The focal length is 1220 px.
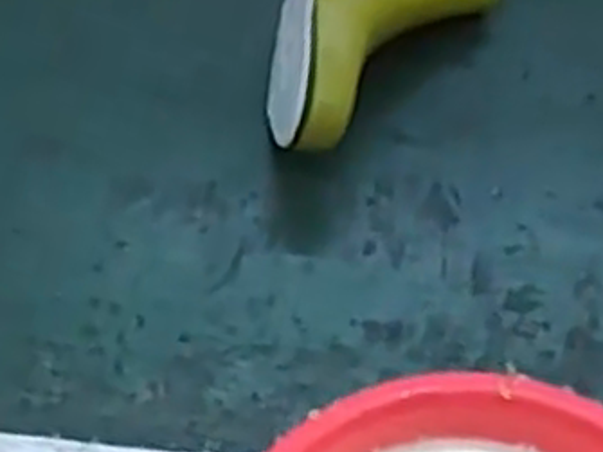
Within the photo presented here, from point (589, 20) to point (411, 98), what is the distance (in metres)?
0.125

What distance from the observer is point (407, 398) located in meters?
0.439

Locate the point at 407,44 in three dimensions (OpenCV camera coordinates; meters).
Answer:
(0.061, -0.104, 0.697)

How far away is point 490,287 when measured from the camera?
0.601 metres

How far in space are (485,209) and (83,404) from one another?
0.227 meters

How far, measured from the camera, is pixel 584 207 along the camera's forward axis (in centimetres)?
63.3

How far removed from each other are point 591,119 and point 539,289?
0.118m

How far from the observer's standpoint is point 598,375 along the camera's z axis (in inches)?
22.63

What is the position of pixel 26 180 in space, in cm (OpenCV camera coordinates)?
(-14.1, -2.3, 62.4)

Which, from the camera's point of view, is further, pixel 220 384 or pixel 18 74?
pixel 18 74

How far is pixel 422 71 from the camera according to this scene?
685mm

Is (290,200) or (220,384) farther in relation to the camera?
(290,200)

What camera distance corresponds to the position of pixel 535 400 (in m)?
0.442

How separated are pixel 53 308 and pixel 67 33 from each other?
0.193 meters

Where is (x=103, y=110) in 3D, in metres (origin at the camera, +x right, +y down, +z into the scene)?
(-0.107, -0.062, 0.661)

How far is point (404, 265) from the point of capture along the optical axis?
607mm

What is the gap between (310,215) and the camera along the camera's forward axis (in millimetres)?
621

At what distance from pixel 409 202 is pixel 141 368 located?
0.544ft

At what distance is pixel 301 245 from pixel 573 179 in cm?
15.2

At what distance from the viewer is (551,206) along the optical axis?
0.633 meters

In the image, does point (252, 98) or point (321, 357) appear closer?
point (321, 357)
